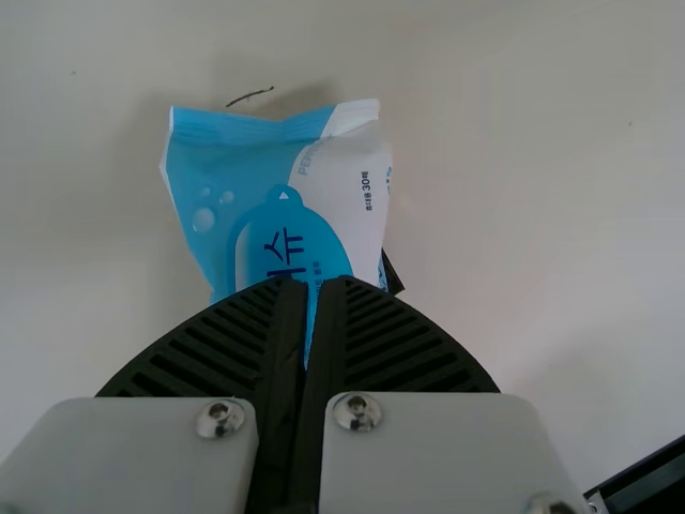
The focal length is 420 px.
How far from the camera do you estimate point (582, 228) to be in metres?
0.21

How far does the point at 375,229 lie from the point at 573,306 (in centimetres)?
13.4

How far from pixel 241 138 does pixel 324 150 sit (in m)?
0.03

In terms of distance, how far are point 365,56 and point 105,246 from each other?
0.477 ft

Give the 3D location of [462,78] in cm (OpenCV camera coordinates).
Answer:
(5.5, -7.8, 19.0)

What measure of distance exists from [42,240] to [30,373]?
65 millimetres

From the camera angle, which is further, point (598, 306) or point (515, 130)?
point (598, 306)

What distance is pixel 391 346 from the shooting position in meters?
0.09

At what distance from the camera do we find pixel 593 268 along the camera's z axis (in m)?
0.21

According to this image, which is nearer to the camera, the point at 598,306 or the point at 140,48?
the point at 140,48

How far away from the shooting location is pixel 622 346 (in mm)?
223

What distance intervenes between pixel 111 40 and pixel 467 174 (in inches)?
6.56

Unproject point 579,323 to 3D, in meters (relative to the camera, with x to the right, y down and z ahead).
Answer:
(0.125, 0.039, 0.218)

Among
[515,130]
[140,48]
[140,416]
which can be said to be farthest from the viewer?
[515,130]

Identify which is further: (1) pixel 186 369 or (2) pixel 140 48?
(2) pixel 140 48

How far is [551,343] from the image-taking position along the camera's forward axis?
0.22m

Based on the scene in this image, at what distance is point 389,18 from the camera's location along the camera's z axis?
0.18m

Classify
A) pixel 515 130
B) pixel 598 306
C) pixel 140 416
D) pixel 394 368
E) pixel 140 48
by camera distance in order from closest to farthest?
pixel 140 416, pixel 394 368, pixel 140 48, pixel 515 130, pixel 598 306

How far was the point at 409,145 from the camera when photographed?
0.19 metres

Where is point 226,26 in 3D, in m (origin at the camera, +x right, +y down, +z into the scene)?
(-0.050, -0.096, 0.177)

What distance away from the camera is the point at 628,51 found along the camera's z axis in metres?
0.20

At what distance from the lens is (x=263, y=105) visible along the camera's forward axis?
0.18 metres

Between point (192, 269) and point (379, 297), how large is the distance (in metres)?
0.12
